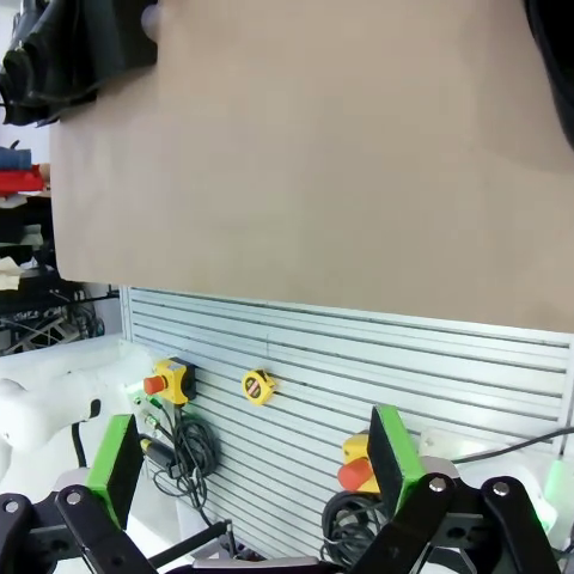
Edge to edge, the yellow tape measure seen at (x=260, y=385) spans 58 mm.
